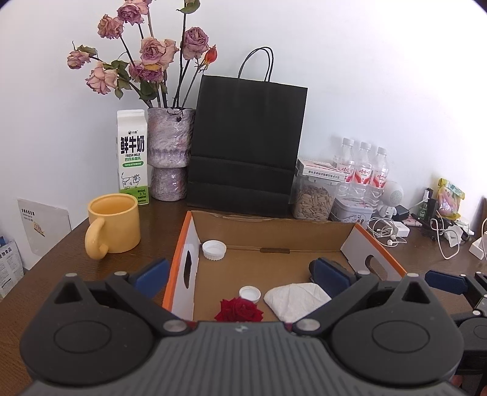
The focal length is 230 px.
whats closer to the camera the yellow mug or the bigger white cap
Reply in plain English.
The yellow mug is closest.
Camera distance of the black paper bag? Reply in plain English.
51.7 centimetres, roughly.
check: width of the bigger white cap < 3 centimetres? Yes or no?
No.
